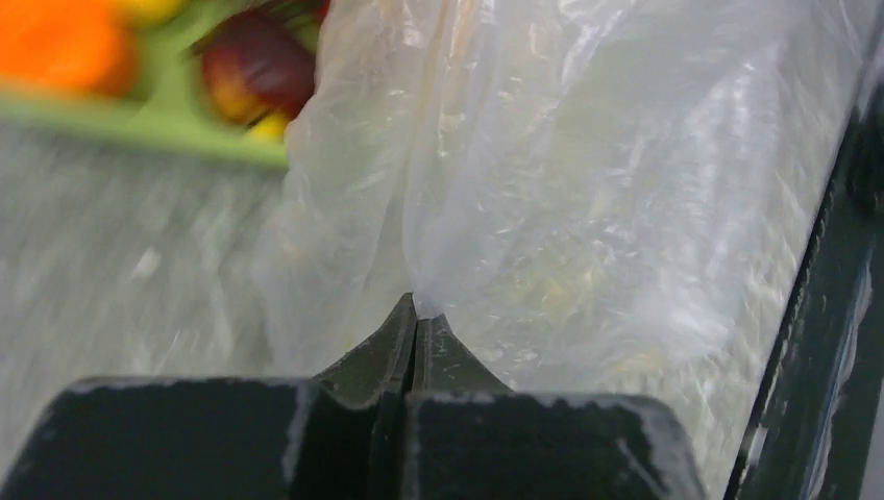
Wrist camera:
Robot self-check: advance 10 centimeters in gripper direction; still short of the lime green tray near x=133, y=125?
no

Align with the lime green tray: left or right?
left

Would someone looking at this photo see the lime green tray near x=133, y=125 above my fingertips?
yes

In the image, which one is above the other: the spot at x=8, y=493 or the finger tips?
the finger tips

